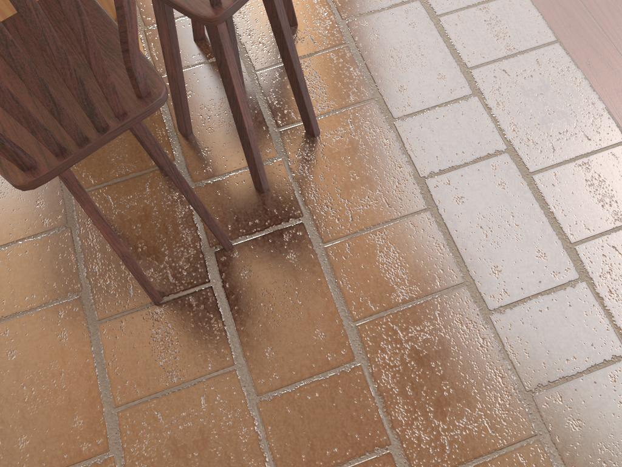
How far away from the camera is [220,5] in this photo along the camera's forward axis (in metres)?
1.23

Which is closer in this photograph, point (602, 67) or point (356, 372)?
point (356, 372)

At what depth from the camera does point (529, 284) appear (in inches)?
72.3

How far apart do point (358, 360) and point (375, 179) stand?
670 mm

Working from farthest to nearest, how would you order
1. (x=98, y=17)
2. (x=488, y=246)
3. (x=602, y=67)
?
1. (x=602, y=67)
2. (x=488, y=246)
3. (x=98, y=17)

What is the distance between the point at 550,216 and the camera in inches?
76.1

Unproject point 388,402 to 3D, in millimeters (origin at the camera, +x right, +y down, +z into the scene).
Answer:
(245, 533, 1705)

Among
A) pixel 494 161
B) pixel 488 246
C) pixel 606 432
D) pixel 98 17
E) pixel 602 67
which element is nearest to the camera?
pixel 98 17

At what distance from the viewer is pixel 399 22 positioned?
7.54ft

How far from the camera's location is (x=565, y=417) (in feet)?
5.48

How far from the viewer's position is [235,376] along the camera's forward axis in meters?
1.75

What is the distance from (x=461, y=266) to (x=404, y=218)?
10.4 inches

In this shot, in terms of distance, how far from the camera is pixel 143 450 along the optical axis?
1.67 metres

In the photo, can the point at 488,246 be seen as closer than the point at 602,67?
Yes

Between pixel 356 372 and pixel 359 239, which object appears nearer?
pixel 356 372

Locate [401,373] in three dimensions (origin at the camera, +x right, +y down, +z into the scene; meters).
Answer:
(0.29, 0.45, 1.74)

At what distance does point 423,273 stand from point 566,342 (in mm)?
505

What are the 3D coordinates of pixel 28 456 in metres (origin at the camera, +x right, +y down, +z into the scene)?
(-0.88, 0.69, 1.67)

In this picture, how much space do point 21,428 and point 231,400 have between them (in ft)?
2.19

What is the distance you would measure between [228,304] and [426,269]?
0.69m

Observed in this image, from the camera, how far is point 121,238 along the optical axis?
195cm

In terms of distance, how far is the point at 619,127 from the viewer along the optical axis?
207cm

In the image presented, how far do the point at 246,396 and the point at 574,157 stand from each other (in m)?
1.47
